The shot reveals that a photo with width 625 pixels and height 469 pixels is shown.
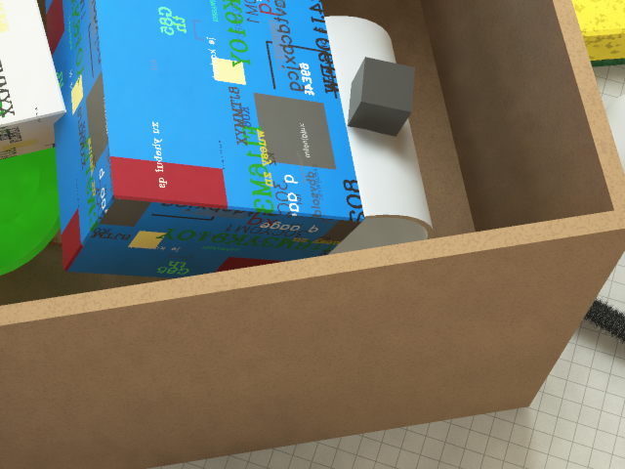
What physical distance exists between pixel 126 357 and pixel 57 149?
0.275 ft

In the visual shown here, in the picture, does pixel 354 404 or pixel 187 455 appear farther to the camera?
pixel 187 455

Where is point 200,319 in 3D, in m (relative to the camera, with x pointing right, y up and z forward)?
(-0.036, -0.028, 0.365)

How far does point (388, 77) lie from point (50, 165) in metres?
0.167

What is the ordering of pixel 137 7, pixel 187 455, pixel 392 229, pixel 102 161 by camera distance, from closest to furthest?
pixel 102 161 → pixel 137 7 → pixel 187 455 → pixel 392 229

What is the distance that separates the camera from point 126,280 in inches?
22.84

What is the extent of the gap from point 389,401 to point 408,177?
10.7 centimetres

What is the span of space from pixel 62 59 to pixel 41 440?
0.160 m

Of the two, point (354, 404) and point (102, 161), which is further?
point (354, 404)

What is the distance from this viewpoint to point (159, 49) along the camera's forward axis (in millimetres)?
389

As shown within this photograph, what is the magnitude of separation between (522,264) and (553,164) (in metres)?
0.065

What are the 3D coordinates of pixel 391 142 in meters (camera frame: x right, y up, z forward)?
(0.037, 0.044, 0.534)

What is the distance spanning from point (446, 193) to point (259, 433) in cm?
16.9

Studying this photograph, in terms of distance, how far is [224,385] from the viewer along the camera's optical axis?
17.21 inches

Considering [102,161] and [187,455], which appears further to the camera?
[187,455]

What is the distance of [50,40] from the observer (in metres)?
0.435

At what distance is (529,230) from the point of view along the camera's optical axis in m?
0.351

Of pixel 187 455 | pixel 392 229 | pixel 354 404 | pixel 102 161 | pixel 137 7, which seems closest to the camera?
pixel 102 161

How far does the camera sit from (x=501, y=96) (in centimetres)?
48.2

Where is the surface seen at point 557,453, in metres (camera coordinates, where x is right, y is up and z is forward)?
(0.119, -0.106, 0.544)

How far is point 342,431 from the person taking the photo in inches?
21.18

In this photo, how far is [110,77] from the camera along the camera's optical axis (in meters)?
0.373

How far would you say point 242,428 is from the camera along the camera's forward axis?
503 mm
